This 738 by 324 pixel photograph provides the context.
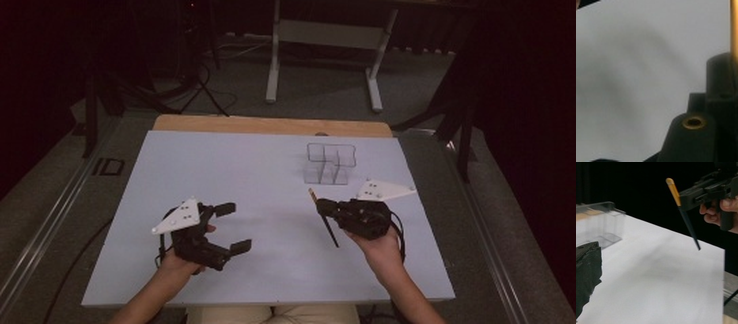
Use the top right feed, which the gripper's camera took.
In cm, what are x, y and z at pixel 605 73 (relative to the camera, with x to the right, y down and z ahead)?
(-6.7, -1.1, 41.1)

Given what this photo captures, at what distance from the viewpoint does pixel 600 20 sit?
515mm

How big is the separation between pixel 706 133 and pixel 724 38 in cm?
35.2

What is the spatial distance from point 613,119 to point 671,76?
87mm

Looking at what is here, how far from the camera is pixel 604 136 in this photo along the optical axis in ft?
1.099

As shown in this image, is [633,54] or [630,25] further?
[630,25]

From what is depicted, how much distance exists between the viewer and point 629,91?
37.3 cm

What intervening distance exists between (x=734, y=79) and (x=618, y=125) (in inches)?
10.69

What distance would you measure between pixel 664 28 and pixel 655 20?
1.16 inches

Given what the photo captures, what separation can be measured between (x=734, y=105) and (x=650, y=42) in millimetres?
369

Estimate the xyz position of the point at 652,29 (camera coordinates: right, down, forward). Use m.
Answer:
(-0.005, -0.081, 0.457)

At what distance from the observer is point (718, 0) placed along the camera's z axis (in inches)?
18.59

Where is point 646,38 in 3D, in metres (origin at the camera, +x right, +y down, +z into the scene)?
(-0.014, -0.064, 0.444)

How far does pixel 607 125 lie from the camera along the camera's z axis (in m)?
0.344

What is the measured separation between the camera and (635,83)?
0.380 m

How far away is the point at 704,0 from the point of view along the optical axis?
48.3 centimetres

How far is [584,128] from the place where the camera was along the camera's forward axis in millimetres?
350

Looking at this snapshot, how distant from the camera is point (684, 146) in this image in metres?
0.062

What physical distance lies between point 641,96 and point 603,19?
0.695 feet
